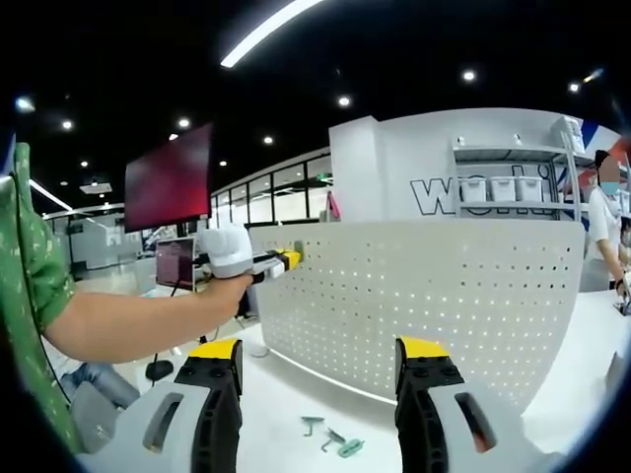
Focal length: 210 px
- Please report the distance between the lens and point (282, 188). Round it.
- 4.6 meters.
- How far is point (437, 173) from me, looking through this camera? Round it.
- 2.2 meters.
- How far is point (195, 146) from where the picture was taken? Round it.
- 0.6 meters.
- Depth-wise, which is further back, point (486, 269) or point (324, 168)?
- Point (324, 168).
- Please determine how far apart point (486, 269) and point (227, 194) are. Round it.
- 7.0 meters.
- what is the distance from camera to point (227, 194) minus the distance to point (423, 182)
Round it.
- 3.9 meters.
